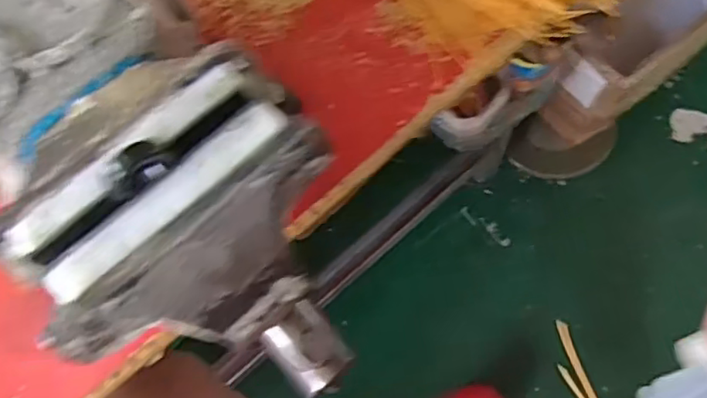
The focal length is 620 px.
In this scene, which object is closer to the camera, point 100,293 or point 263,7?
point 100,293

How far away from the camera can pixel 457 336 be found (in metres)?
1.014

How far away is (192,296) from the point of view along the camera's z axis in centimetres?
19.2

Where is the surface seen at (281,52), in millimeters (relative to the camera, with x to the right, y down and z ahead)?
(-41, -84, 348)

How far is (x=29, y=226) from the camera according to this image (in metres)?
0.191

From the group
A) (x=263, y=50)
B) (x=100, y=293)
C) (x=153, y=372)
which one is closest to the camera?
(x=100, y=293)

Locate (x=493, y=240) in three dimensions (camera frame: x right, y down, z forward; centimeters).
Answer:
(24.2, 6.8, 106.4)

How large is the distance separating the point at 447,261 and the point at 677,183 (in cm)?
45.1

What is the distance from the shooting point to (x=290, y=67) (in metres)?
0.346

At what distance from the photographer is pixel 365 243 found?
36.99 inches

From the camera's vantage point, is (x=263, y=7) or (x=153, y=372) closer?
(x=263, y=7)

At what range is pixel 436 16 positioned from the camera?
1.105 ft

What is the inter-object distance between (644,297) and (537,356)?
0.707 ft

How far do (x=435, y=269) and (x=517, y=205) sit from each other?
0.188 metres

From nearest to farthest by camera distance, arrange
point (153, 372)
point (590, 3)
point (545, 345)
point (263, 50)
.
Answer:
point (590, 3), point (263, 50), point (153, 372), point (545, 345)

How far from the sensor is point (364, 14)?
350 mm

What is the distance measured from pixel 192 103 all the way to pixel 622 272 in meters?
1.004

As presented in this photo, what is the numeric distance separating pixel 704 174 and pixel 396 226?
0.606 meters

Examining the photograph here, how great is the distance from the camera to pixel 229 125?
0.197 metres

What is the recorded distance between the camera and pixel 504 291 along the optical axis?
103.8 cm

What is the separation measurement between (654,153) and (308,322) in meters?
1.048

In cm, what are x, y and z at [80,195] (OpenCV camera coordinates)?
(-8.3, -0.2, 19.4)
